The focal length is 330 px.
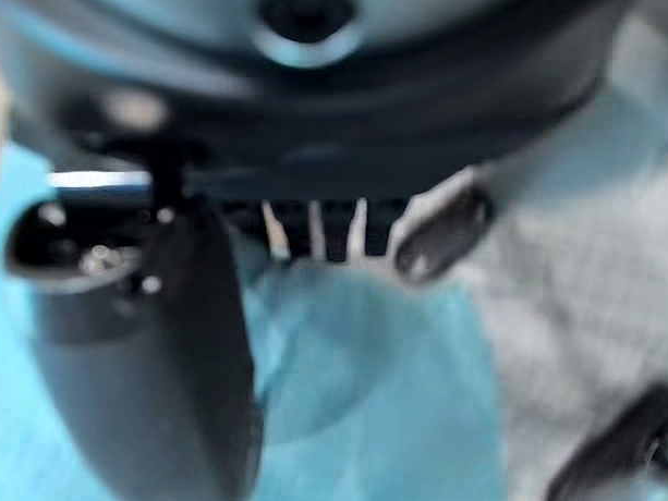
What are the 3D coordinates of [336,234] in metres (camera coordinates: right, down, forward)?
(0.001, -0.006, 0.130)

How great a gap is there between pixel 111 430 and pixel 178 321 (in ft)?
0.081

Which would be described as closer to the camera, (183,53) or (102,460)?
(183,53)

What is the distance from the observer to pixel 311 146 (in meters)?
0.057

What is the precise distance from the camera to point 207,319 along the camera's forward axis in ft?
0.236

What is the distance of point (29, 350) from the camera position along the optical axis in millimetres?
54

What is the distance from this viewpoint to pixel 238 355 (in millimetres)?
87

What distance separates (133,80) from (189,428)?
7.5 cm

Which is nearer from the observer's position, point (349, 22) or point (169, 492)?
point (349, 22)

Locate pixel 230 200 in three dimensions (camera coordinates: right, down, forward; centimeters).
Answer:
(-2.9, -1.4, 9.3)

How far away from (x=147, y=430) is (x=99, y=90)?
0.203 feet

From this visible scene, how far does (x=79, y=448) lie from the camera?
64 millimetres

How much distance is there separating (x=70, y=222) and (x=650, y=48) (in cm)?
16.8

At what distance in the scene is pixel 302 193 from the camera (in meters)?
0.077

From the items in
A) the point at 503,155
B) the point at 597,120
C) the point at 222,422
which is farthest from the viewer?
the point at 597,120

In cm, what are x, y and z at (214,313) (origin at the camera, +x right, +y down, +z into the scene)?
(-2.7, 1.4, 7.3)

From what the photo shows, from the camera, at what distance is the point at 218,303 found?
75 mm

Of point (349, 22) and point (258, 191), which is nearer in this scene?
point (349, 22)

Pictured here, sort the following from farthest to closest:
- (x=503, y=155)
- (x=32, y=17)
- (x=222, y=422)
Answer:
(x=222, y=422) → (x=503, y=155) → (x=32, y=17)

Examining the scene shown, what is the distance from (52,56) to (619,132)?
18.9 cm

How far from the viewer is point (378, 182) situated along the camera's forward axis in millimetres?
73

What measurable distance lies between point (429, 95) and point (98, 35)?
0.044 meters

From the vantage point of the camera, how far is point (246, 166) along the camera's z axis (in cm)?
6.3
